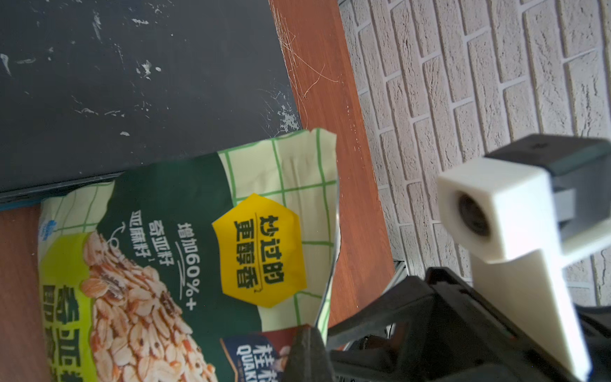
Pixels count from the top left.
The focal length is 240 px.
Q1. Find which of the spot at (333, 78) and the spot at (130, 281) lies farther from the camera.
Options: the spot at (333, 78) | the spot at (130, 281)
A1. the spot at (333, 78)

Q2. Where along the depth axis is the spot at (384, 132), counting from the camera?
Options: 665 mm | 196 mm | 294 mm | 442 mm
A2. 665 mm

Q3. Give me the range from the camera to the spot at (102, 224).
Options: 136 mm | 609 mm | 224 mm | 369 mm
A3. 136 mm

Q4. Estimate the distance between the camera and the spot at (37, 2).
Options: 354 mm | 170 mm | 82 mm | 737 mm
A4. 170 mm

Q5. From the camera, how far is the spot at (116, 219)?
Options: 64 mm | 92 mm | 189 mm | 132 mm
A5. 132 mm

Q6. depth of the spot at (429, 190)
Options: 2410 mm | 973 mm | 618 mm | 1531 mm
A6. 618 mm

